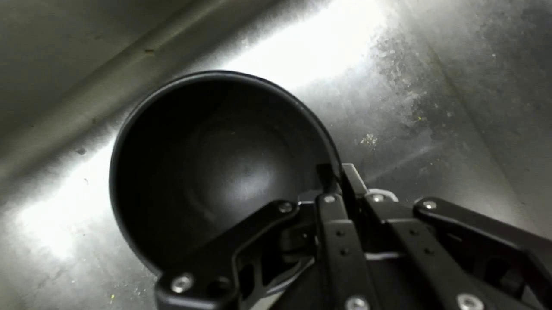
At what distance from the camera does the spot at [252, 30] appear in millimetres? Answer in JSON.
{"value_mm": 221}

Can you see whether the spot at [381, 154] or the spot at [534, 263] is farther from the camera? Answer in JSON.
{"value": "spot at [381, 154]"}

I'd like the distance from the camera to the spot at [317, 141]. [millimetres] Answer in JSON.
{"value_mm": 165}

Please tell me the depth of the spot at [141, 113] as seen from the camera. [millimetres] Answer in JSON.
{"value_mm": 167}

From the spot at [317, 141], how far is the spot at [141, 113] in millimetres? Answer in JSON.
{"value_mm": 94}

